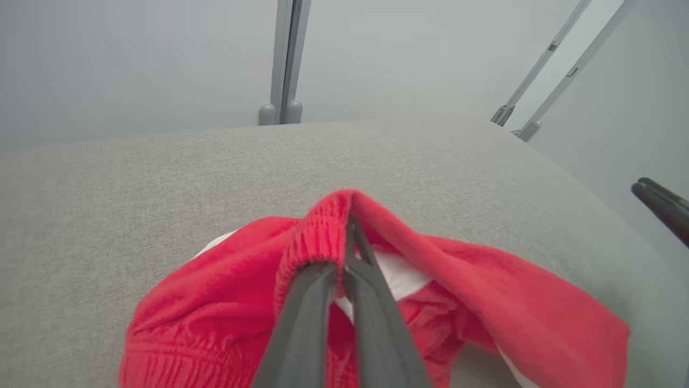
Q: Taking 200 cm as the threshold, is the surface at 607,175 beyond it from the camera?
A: no
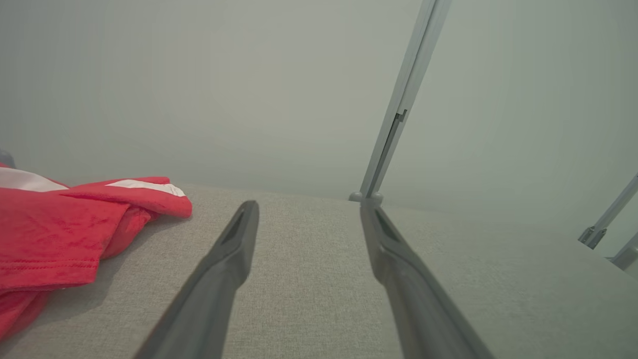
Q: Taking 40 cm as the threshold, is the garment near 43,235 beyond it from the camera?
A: no
